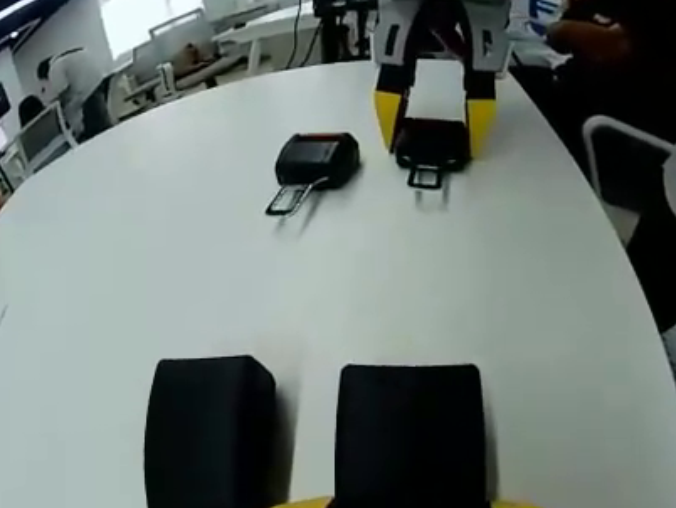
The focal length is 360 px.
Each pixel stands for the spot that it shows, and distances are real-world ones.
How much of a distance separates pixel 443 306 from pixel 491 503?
99mm

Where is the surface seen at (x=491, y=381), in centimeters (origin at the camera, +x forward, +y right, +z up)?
(13.2, 6.4, -5.2)

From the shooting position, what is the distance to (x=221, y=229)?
0.235 m

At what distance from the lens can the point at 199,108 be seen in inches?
19.07

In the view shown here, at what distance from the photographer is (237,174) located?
0.940 feet

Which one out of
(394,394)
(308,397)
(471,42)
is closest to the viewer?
(394,394)

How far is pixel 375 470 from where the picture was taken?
0.089m

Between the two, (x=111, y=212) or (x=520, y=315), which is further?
(x=111, y=212)

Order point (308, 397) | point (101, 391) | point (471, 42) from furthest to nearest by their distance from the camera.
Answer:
point (471, 42) > point (101, 391) > point (308, 397)

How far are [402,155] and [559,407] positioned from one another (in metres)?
0.190

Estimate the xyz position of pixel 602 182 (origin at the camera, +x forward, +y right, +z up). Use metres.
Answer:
(0.642, 0.578, 0.198)

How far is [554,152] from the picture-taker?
10.19 inches

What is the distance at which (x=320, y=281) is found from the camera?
18.6 centimetres

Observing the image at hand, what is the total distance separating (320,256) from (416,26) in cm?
19.3

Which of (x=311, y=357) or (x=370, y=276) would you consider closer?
(x=311, y=357)

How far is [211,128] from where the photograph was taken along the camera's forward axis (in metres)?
0.390

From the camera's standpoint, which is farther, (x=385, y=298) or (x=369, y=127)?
(x=369, y=127)

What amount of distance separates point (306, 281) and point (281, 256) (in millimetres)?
27

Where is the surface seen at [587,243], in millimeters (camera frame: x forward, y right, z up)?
(180, 149, 14)

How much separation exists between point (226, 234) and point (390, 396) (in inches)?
6.54

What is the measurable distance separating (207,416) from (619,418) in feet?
0.555

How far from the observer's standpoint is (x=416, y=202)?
222mm

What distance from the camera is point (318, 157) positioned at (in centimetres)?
24.1
